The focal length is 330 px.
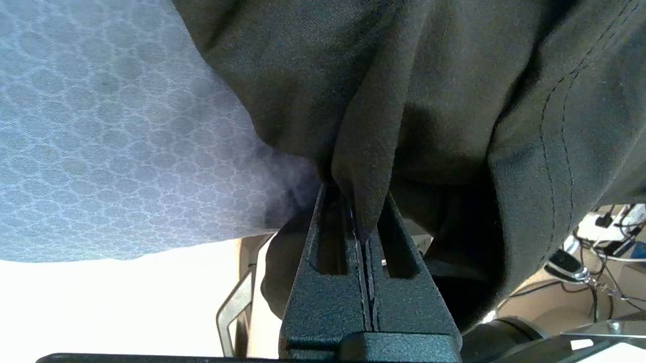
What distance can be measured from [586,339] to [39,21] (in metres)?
0.421

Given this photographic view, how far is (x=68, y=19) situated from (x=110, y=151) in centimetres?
3.8

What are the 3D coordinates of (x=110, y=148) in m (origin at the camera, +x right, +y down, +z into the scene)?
(-0.065, -0.011, 0.099)

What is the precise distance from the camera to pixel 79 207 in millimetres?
111

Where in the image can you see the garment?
[363, 126]

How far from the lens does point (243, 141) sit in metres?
0.113

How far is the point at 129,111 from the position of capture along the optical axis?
0.094 m

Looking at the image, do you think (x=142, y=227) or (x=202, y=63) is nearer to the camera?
(x=202, y=63)

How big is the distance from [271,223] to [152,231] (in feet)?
0.161

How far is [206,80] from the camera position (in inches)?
3.74

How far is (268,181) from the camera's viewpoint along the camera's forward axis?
0.128 m

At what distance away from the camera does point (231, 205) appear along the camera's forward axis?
13.2 cm

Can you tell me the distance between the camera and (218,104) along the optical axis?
0.101 m

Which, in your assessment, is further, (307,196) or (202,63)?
(307,196)

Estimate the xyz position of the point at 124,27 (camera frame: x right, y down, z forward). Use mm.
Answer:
(-48, -38, 79)

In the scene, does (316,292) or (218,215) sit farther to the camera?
(218,215)

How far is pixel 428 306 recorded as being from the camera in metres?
0.077

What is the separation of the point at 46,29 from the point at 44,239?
0.273ft
